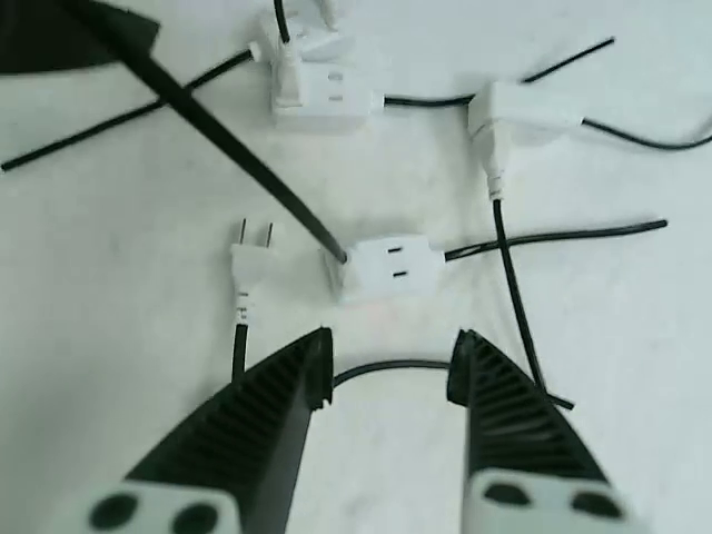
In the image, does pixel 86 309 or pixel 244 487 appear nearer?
pixel 244 487

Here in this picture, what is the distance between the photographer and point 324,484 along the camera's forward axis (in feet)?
0.772

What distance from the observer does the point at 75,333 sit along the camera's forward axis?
227 millimetres

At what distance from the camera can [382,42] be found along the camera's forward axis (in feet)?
0.861

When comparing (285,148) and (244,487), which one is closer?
(244,487)

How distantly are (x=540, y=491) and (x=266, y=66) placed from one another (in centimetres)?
23.5

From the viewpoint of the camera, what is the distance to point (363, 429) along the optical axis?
0.240 meters

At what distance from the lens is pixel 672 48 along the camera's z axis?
0.287m

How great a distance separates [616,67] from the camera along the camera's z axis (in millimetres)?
280

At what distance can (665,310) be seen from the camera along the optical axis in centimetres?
26.7

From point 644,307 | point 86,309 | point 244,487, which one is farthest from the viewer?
point 644,307

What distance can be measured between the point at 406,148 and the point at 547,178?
77 mm

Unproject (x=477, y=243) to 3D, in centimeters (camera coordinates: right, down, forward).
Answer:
(5.8, -1.2, 25.7)

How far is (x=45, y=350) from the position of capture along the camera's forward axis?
0.225 m

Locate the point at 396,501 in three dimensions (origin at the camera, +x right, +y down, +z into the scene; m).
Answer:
(0.015, 0.111, 0.239)

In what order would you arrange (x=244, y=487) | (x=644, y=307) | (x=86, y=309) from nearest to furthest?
(x=244, y=487) → (x=86, y=309) → (x=644, y=307)

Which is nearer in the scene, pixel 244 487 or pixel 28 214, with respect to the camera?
pixel 244 487

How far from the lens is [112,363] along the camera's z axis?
228mm

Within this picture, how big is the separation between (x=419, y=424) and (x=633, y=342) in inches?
4.76

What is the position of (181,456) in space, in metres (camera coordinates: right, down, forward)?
(-0.031, 0.032, 0.086)

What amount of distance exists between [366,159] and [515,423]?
0.184 metres

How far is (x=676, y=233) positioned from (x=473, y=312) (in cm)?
12.3

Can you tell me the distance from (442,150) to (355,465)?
16.2 cm
